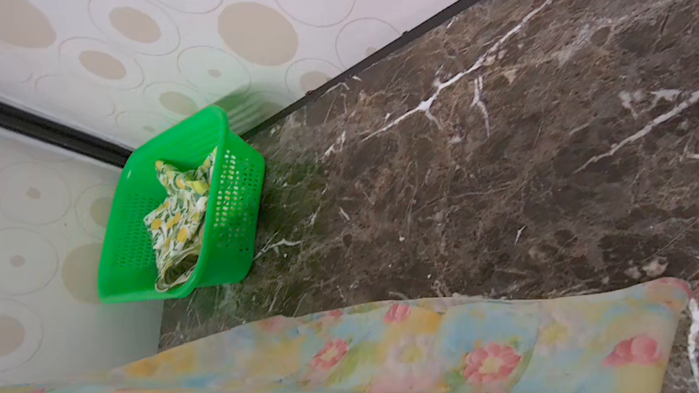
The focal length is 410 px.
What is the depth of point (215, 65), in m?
0.623
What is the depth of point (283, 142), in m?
0.649
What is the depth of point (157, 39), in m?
0.574
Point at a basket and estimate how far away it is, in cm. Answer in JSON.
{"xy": [183, 146], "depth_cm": 70.5}
